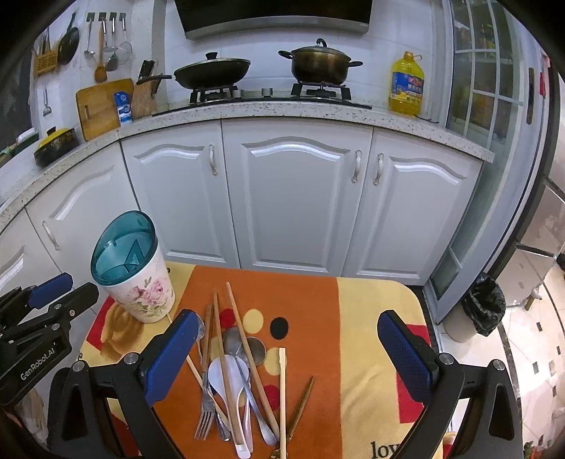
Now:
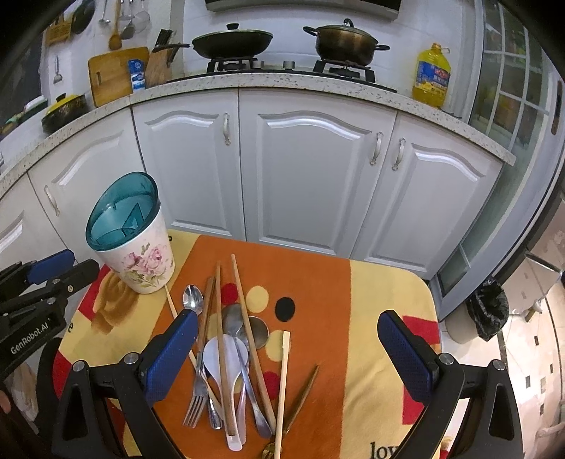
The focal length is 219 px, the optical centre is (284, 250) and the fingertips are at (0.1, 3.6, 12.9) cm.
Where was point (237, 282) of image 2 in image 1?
[233, 307]
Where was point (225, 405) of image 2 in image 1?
[231, 418]
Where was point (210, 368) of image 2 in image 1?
[215, 385]
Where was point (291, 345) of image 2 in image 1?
[287, 360]
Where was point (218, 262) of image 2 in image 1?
[215, 290]
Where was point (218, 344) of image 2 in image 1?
[221, 364]
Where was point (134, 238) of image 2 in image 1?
[137, 273]
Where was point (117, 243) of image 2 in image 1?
[121, 279]
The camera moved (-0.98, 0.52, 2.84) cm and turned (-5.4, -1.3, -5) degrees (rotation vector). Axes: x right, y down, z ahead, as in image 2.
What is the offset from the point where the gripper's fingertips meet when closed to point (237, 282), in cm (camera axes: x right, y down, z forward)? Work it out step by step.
In image 1: (233, 307)
Lens distortion: small
With the camera's turn undone = (233, 307) rotated by (5.4, 1.3, 5) degrees = (235, 281)
Shift in x = 235 - 237 = -2 px, too small to triangulate
Estimated depth ~ 28.7 cm
Right of the camera = (x - centre x) * depth / focal length = (237 - 284) * 28.7 / 219 = -6.2 cm
Down from the camera = (y - centre y) * depth / focal length = (282 - 250) * 28.7 / 219 = 4.2 cm
Offset = (right, down, depth) - fingertips = (-6.2, 4.2, 28.7) - (0.1, 3.6, 12.9) = (-6.3, 0.6, 15.8) cm
If I closed now, would that point be between the fingertips? no
